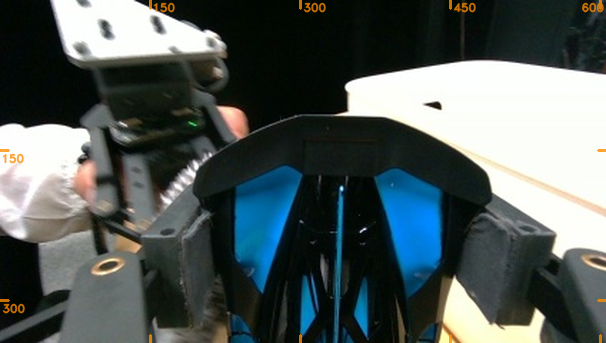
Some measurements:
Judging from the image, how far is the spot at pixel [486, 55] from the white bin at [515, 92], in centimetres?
137.6cm
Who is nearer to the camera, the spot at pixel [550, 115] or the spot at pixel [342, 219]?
the spot at pixel [342, 219]
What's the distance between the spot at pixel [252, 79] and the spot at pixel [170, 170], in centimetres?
113.1cm
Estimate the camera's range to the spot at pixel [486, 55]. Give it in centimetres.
142.6cm
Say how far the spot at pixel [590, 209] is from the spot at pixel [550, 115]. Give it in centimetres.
21.9cm
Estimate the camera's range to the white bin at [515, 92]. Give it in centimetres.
30.1cm
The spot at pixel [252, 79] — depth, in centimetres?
124.3cm
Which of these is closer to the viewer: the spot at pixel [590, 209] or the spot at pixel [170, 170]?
the spot at pixel [590, 209]
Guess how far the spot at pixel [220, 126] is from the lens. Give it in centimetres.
18.6cm
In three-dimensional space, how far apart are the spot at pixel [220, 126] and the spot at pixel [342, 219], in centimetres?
12.9cm
